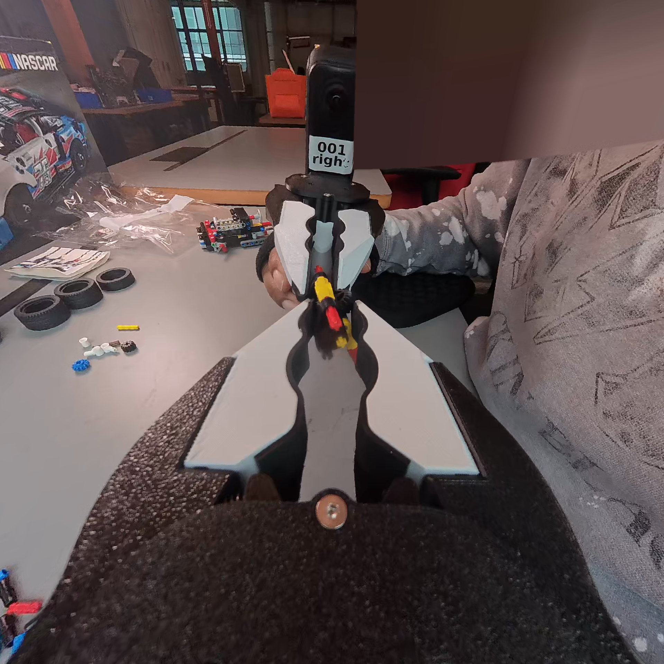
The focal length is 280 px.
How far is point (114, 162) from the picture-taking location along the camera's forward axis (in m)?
2.56

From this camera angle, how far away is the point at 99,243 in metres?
0.46

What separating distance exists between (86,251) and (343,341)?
52.9 centimetres

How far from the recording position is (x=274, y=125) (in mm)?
2127

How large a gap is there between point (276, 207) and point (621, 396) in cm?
23.9

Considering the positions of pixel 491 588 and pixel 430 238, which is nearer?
pixel 491 588

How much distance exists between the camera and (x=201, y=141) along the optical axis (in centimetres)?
110.9

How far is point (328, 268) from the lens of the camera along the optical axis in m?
0.24

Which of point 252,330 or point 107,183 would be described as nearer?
point 252,330

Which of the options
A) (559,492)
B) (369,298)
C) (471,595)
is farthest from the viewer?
(369,298)

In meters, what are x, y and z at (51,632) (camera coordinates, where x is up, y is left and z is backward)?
(-0.044, 0.041, -0.041)

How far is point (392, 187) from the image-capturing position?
962 millimetres

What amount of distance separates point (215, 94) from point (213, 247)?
14.719 feet

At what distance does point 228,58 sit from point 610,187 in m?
6.48

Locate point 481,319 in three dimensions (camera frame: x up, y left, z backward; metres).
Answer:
(0.016, -0.190, -0.354)

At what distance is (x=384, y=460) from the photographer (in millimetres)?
69

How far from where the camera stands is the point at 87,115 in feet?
7.28
